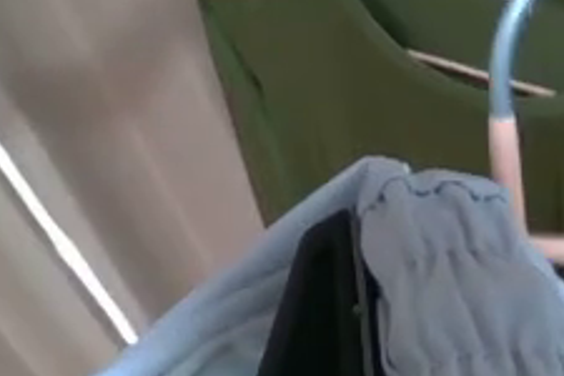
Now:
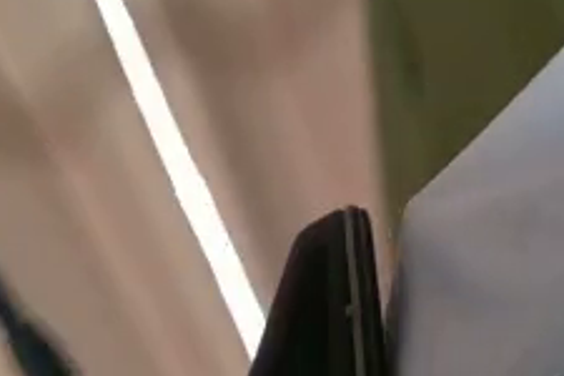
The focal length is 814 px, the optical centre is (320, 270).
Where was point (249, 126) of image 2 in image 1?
[107, 175]
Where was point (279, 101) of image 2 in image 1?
[131, 147]
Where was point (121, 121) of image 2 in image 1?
out of view
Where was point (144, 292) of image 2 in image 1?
[34, 349]
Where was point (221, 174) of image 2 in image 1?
[89, 224]
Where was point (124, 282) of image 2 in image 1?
[13, 343]
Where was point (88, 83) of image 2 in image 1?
out of view
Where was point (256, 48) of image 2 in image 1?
[100, 102]
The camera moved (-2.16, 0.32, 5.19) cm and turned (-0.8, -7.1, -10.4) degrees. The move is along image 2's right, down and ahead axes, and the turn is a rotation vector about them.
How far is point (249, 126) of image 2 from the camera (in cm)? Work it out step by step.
Match in image 1: (107, 175)
Lens distortion: small
Without the rotation = (107, 175) rotated by (0.8, 7.1, 10.4) degrees = (232, 139)
Shift in x = 232 − 249 = -17 px
Pixels from centre = 232 − 320 = -88 px
Depth = (focal length × move right − pixels from centre × move ahead) / shift = (814 × (-2.16) − (-88) × 5.19) / (-17) = (-1758.24 − (-456.72)) / (-17) = -1301.52 / (-17) = 76.6 cm
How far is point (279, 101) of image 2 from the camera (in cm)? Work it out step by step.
Match in image 1: (131, 147)
Lens distortion: small
Without the rotation = (131, 147) rotated by (0.8, 7.1, 10.4) degrees = (260, 115)
Shift in x = 260 − 279 = -19 px
Pixels from centre = 260 − 320 = -60 px
Depth = (focal length × move right − pixels from centre × move ahead) / shift = (814 × (-2.16) − (-60) × 5.19) / (-19) = (-1758.24 − (-311.4)) / (-19) = -1446.84 / (-19) = 76.1 cm
